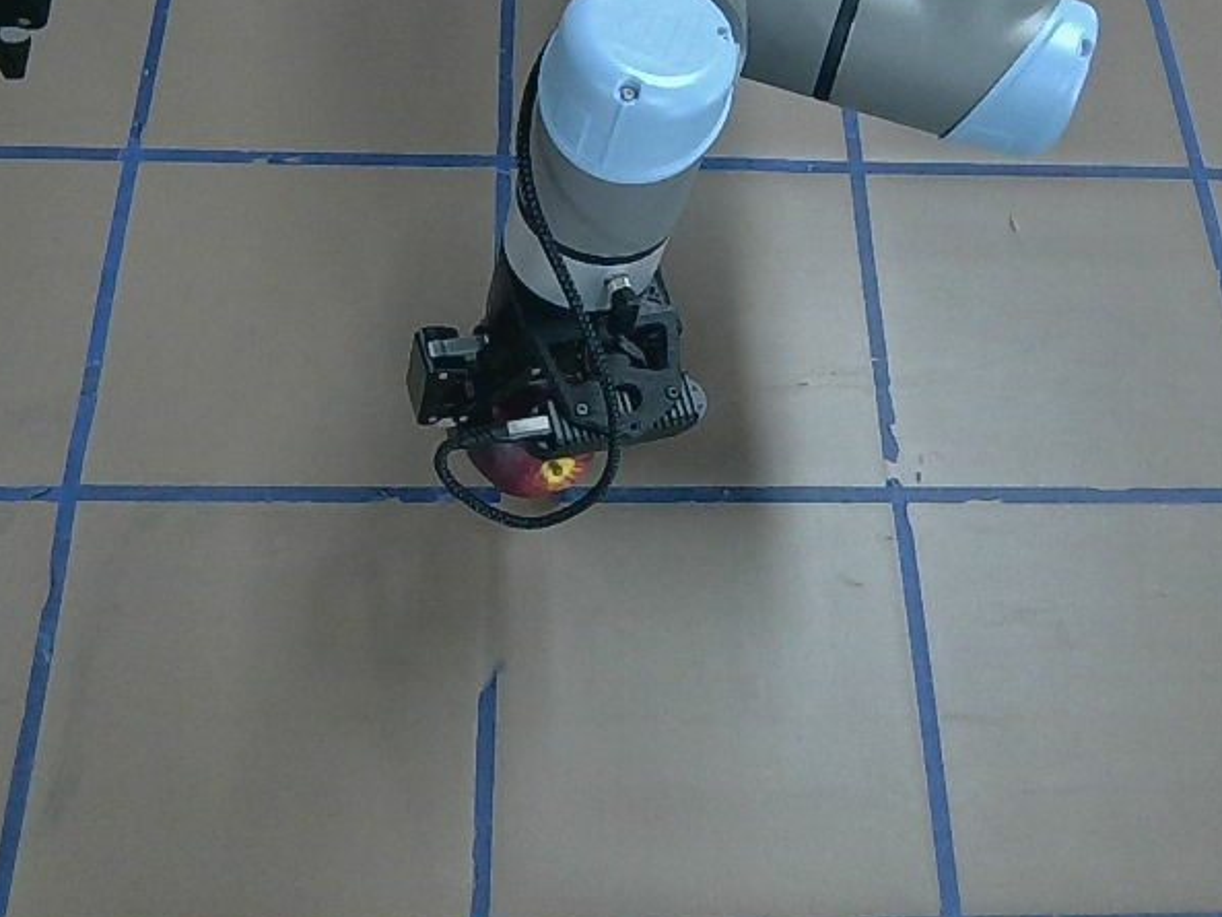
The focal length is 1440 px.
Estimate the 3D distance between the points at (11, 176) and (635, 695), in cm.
52.8
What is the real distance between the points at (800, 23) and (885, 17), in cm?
3.7
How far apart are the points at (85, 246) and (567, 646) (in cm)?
40.4
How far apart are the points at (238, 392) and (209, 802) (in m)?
0.239
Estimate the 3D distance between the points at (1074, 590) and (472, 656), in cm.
35.1
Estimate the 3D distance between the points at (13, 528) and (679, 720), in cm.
39.7
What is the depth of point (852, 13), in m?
0.627
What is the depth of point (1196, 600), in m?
0.837
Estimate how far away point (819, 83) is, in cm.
64.7
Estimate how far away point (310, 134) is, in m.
0.978
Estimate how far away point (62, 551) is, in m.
0.824
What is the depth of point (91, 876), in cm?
73.8
